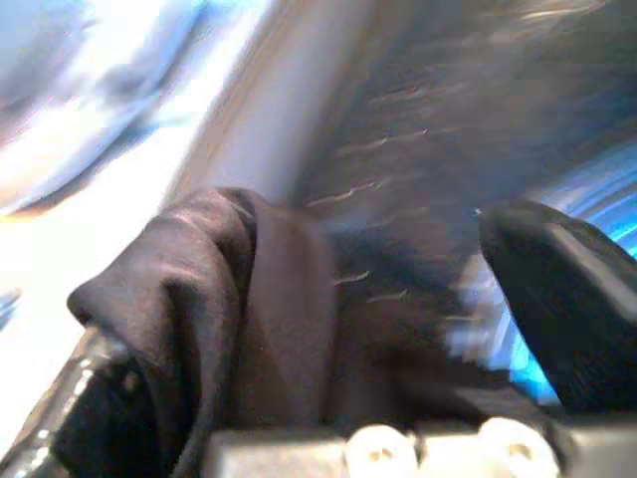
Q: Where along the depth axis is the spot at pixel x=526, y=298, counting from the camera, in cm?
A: 8.6 centimeters
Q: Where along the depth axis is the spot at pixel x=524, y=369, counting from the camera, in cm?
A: 13.1 centimeters
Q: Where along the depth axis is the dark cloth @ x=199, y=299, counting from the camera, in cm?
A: 6.5 centimeters
